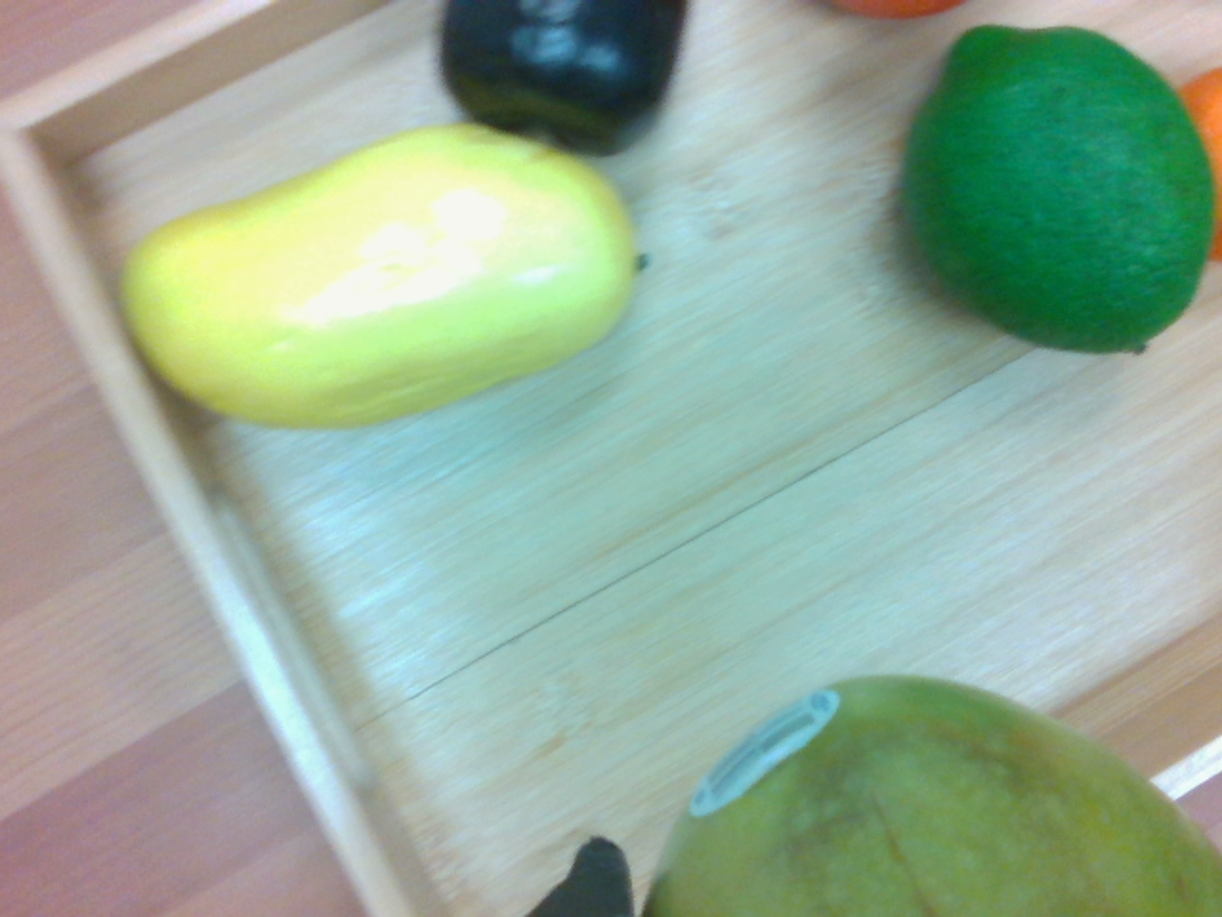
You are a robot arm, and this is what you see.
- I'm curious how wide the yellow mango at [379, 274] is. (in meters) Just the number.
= 0.057
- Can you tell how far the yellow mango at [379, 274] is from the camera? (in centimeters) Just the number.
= 24.5
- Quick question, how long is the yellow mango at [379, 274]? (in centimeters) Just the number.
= 11.3
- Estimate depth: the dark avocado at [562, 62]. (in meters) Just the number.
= 0.249
